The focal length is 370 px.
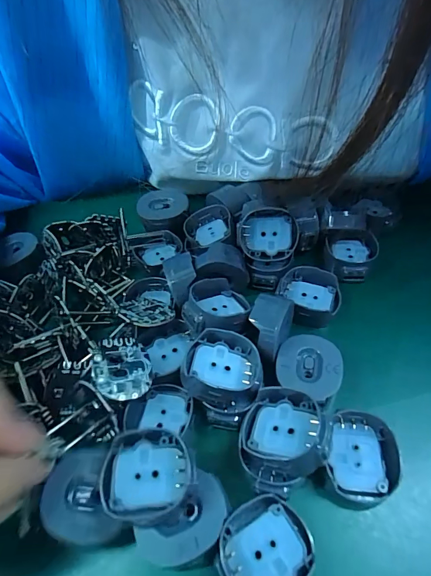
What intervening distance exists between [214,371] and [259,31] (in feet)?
0.461

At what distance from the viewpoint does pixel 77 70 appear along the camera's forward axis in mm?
181

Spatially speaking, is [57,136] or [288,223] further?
[57,136]

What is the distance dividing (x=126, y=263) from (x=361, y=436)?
0.452 ft

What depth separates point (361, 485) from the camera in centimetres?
12.2

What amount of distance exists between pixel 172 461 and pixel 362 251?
13.6cm

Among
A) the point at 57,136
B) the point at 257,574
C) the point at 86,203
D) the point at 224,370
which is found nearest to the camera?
the point at 257,574

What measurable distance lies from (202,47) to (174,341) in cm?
13.2

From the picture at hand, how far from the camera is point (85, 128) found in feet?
0.681

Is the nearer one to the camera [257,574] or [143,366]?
[257,574]

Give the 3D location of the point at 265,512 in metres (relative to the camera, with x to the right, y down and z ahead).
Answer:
(0.016, 0.071, 0.118)

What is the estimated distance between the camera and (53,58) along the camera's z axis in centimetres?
17.5

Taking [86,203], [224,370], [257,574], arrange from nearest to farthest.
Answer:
[257,574] → [224,370] → [86,203]

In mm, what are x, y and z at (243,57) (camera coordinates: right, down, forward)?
(13, -102, 165)

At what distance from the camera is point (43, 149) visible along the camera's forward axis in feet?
0.708

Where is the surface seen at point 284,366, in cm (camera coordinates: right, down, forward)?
(2.7, 3.0, 14.4)

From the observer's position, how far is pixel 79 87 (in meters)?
0.187

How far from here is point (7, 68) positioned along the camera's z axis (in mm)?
174

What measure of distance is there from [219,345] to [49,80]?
0.154m

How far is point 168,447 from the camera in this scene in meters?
0.119

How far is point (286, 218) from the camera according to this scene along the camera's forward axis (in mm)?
176

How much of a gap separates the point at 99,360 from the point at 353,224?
13.5 cm
